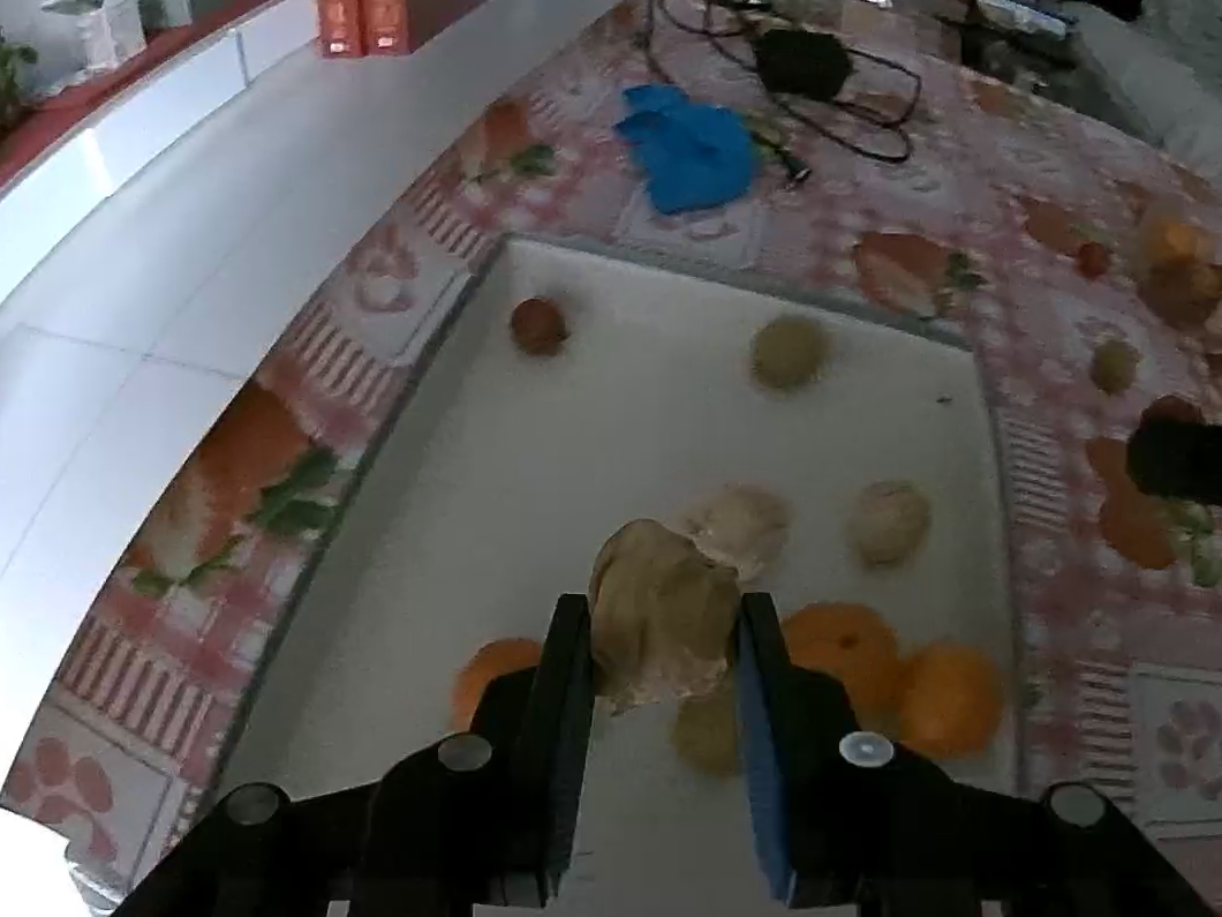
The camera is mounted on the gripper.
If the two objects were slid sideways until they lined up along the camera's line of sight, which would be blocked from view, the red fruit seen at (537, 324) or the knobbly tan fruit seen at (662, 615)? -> The red fruit.
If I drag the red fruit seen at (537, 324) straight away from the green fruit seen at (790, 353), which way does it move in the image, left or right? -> Left.
